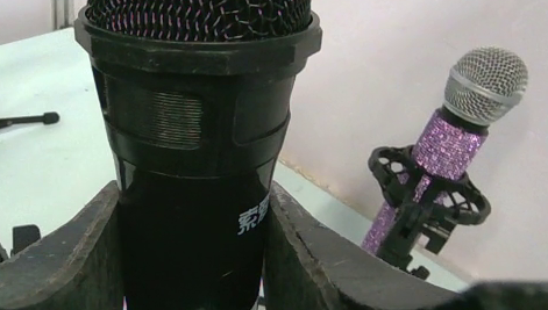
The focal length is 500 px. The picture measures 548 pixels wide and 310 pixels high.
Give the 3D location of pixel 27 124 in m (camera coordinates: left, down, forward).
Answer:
(0.328, -0.040, 0.623)

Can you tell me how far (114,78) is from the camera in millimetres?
92

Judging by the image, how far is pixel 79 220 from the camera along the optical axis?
0.104 meters

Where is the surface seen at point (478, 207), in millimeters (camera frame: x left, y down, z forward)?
(-158, 40, 424)

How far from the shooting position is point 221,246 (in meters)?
0.111

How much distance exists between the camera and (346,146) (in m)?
0.656

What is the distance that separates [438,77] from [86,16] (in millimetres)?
507

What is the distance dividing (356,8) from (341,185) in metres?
0.230

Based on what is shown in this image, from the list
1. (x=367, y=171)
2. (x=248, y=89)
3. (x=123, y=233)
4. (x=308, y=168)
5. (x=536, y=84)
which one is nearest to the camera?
(x=248, y=89)

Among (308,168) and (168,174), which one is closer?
(168,174)

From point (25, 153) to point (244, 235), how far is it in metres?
0.556

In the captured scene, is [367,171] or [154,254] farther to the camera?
[367,171]

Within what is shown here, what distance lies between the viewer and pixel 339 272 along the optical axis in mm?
83

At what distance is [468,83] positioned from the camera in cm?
37.5

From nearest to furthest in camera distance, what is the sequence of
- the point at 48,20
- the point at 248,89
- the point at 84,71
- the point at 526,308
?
1. the point at 526,308
2. the point at 248,89
3. the point at 84,71
4. the point at 48,20

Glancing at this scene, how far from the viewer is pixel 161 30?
0.284ft

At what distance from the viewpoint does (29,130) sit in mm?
616

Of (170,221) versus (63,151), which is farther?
(63,151)

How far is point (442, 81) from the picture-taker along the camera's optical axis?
1.823 feet

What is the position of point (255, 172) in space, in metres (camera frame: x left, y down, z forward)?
(0.004, 0.004, 0.106)

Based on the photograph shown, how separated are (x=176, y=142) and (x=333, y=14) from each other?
531 mm

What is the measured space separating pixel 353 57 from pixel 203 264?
1.706ft

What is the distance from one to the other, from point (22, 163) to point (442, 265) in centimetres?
51.1
